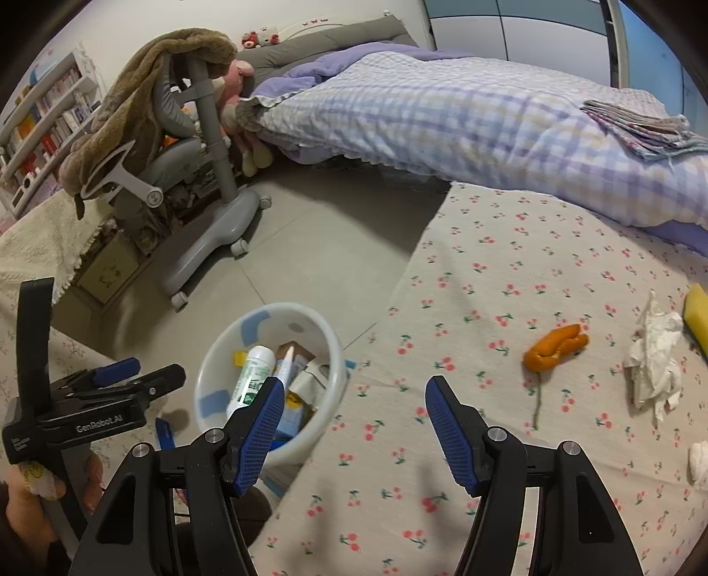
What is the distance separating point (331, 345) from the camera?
25.6 cm

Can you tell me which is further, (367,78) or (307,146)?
(307,146)

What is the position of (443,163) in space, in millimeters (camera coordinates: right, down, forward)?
(167, -286, 451)

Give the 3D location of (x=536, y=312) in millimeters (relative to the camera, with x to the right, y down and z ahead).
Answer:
(161, 0, 206)

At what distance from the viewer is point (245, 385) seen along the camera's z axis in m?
0.289

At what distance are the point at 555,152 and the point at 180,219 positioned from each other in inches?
65.85

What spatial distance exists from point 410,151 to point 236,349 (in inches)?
19.57

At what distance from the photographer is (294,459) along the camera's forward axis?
20.6 cm

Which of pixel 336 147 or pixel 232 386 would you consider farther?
pixel 336 147

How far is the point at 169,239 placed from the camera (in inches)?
40.89

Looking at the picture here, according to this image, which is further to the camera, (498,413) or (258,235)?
(258,235)

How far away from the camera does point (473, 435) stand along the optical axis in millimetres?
75

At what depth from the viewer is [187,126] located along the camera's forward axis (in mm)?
636

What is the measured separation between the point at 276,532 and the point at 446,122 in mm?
631

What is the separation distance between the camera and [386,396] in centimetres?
21.2

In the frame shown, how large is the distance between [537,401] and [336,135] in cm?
80.1

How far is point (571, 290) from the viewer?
0.670 ft

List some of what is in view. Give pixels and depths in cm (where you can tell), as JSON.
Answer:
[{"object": "crumpled tissue", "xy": [653, 359]}, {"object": "orange peel", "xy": [555, 349], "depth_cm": 16.9}]
